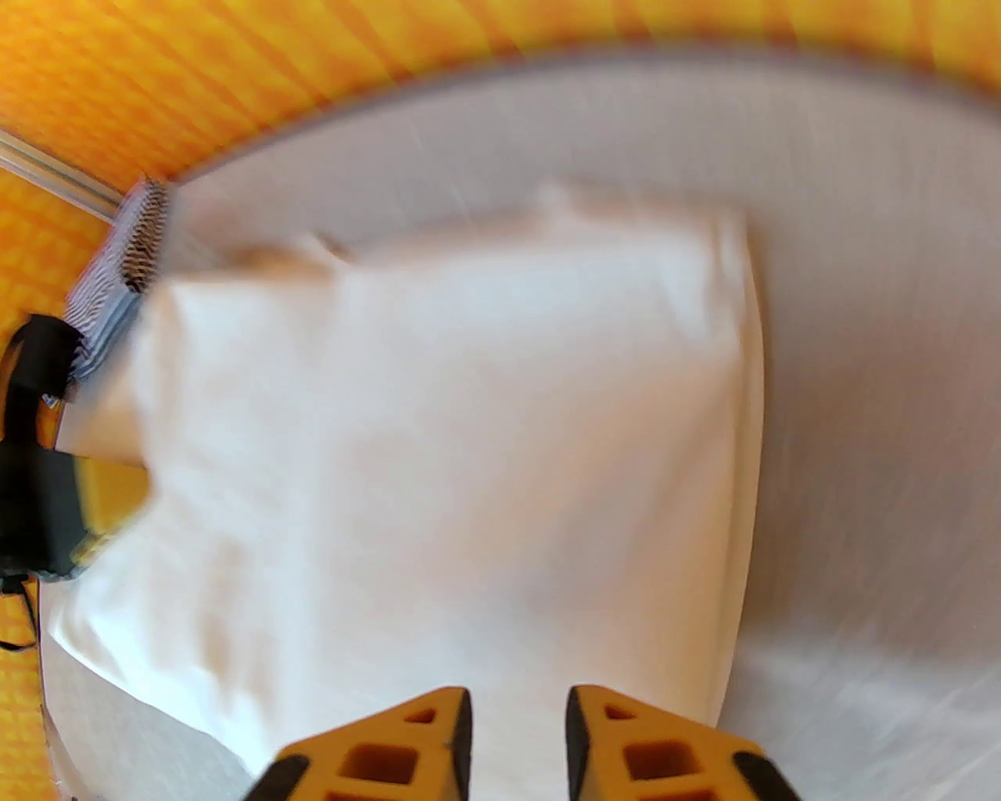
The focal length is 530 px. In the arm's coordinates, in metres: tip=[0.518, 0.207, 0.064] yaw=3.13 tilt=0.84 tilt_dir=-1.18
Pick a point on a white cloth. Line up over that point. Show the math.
White cloth: at (468, 439)
Where the gripper would land: (593, 645)
Error right in the picture ≈ -0.042 m
Error up in the picture ≈ 0.067 m
Picture right, in the arm's axes = (cos(yaw), sin(yaw)) = (cos(3.13), sin(3.13)) = (-1.000, 0.012)
Picture up, in the arm's axes = (-sin(yaw), cos(yaw)) = (-0.012, -1.000)
Move = error right · picture right + error up · picture up = -0.042 · (-1.000, 0.012) + 0.067 · (-0.012, -1.000) = (0.041, -0.068) m
Goal = tip + move = (0.518, 0.207) + (0.041, -0.068) = (0.559, 0.139) m
Length of the move = √(0.041² + (-0.068)²) = 0.079 m
Lined up already (within 0.02 m)? 0.079 ≥ 0.02, so no
